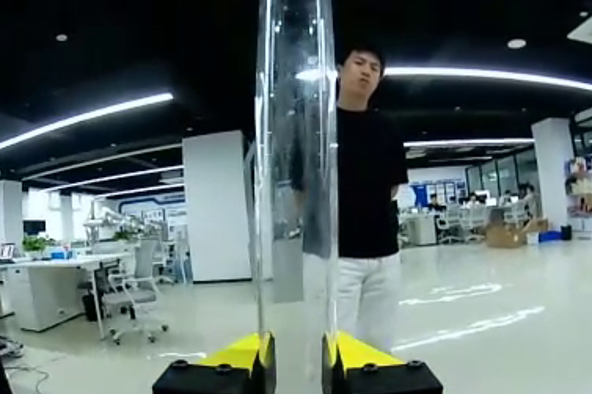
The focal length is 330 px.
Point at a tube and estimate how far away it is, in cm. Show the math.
Position in the image: (294, 69)
Endpoints: (256, 243), (336, 243)
Apparent size = 336 - 256 = 80 px
Actual size ≈ 2.1 cm
Distance = focal length · actual size / apparent size = 330 · 2.1 / 80 = 8.7 cm
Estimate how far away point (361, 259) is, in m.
1.28
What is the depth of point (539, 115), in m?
4.87
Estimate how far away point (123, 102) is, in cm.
342.3
